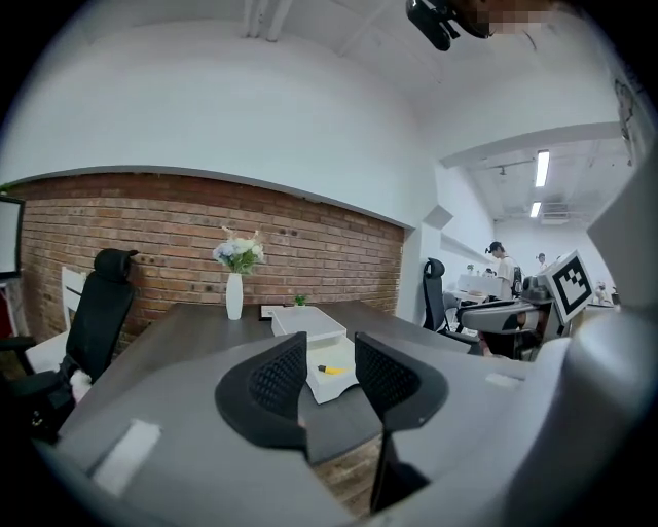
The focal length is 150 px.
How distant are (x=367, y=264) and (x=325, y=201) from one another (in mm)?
588

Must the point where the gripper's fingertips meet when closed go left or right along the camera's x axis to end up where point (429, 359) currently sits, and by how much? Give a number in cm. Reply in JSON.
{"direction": "right", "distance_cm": 3.3}

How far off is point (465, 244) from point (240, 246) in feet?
9.55

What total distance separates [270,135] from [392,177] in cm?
92.8

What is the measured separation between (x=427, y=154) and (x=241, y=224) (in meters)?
1.70

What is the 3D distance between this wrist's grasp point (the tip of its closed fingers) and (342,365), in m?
0.37

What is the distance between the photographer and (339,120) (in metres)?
0.85

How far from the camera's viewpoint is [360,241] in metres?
1.16

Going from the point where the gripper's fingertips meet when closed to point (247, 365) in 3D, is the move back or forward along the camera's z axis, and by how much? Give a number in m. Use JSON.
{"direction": "back", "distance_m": 0.051}

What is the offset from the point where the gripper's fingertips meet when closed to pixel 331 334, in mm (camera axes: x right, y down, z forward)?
(-3, 170, 347)

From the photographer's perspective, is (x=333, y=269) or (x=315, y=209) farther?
(x=333, y=269)

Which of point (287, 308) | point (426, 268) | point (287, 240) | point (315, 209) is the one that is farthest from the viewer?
point (426, 268)

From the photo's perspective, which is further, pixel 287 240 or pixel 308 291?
pixel 308 291

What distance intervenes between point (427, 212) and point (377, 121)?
0.90 metres

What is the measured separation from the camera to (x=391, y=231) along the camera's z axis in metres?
1.33

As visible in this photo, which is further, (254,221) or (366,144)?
(366,144)

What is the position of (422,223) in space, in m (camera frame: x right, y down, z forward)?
(0.829, -0.347, 1.261)

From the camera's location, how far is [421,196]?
1256 mm

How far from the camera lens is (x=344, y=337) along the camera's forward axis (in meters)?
0.49

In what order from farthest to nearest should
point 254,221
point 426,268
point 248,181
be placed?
point 426,268 → point 254,221 → point 248,181

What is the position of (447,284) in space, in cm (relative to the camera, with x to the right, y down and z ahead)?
(174.9, 33.4, 197.5)

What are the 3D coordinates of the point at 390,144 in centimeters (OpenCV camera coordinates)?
(51.2, -100.4, 108.9)

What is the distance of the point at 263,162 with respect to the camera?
0.67 meters

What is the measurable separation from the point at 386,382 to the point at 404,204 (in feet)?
4.59

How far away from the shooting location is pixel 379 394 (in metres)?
0.06

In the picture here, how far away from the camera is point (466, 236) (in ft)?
6.74

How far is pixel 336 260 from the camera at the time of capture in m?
1.07
